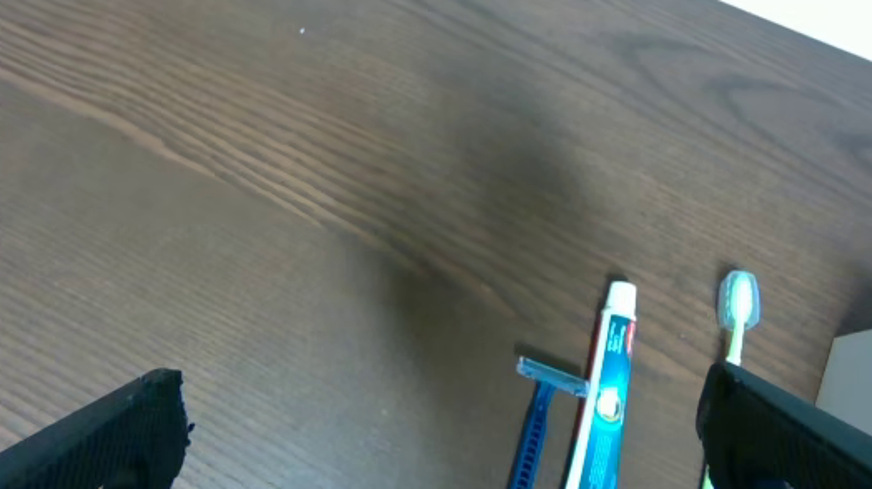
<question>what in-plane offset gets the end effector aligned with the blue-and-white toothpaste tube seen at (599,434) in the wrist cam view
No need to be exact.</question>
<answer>Right by 10 cm / down by 18 cm.</answer>
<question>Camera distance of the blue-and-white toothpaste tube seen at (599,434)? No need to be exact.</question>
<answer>31 cm.</answer>
